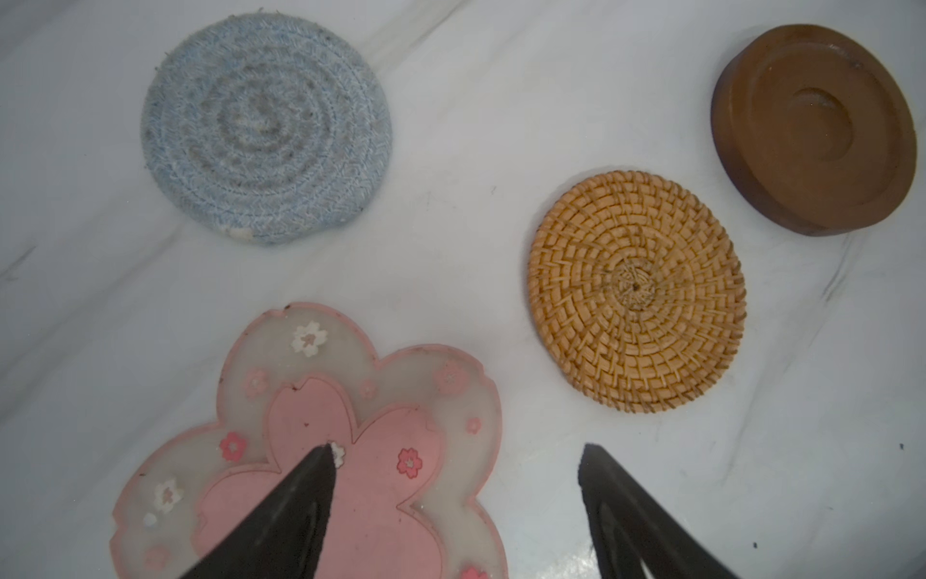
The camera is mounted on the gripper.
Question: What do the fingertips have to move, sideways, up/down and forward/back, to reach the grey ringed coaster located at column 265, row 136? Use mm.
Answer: 90 mm to the left, 76 mm up and 101 mm forward, relative to the hand.

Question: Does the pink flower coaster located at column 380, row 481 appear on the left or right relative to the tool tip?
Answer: I'd say left.

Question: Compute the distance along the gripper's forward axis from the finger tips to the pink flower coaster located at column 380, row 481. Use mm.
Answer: Looks like 22 mm.

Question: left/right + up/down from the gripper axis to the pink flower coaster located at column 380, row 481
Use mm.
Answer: The in-plane displacement from the gripper axis to the pink flower coaster located at column 380, row 481 amounts to 32 mm to the left and 40 mm down.

